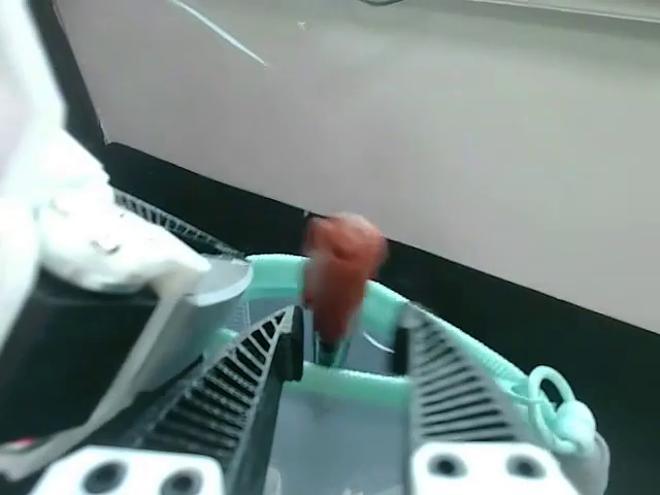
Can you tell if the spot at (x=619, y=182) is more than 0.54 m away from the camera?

no

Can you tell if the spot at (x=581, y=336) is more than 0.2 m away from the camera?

yes

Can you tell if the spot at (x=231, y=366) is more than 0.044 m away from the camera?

yes

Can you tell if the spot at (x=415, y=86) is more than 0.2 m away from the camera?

yes

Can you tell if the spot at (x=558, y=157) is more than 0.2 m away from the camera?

yes

